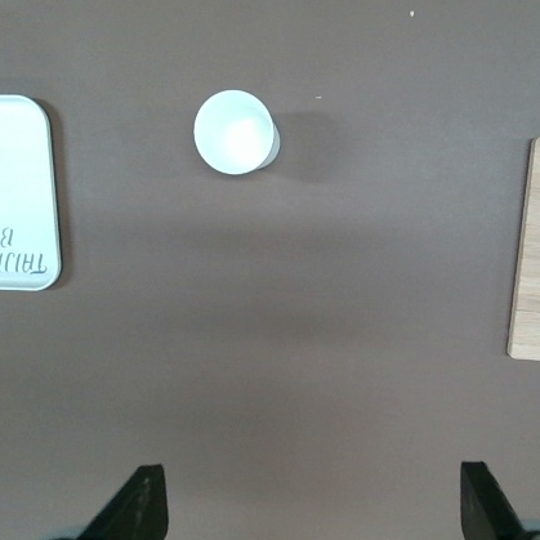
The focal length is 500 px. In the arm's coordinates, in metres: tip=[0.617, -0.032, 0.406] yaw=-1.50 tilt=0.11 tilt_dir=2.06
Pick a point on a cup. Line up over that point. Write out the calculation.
Cup: at (235, 130)
Spot straight below the gripper: (367, 283)
Gap right in the picture: about -0.127 m
Gap up in the picture: about 0.161 m
Picture right, in the arm's axes = (cos(yaw), sin(yaw)) = (cos(-1.50), sin(-1.50)) = (0.071, -0.997)
Picture up, in the arm's axes = (-sin(yaw), cos(yaw)) = (0.997, 0.071)
Move = gap right * picture right + gap up * picture up = -0.127 * (0.071, -0.997) + 0.161 * (0.997, 0.071) = (0.151, 0.138) m
Goal = tip + move = (0.617, -0.032) + (0.151, 0.138) = (0.768, 0.106) m
Length of the move = sqrt(0.151^2 + 0.138^2) = 0.205 m
Lined up already (within 0.02 m)? 0.205 >= 0.02, so no
